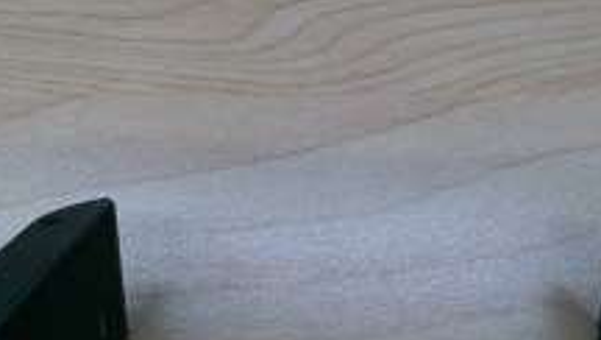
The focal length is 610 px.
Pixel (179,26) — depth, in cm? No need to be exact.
The camera is separated from pixel (179,26) by 13 centimeters.
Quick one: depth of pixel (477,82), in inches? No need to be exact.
The range from the camera to pixel (477,82) is 5 inches.
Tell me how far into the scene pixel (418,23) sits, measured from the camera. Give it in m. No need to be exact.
Pixel (418,23) sits 0.13 meters from the camera.
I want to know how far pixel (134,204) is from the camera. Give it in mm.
Pixel (134,204) is at a depth of 112 millimeters.
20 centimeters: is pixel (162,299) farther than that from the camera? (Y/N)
N
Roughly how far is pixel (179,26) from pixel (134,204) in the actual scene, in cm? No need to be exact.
The distance of pixel (179,26) from pixel (134,204) is about 4 centimeters.
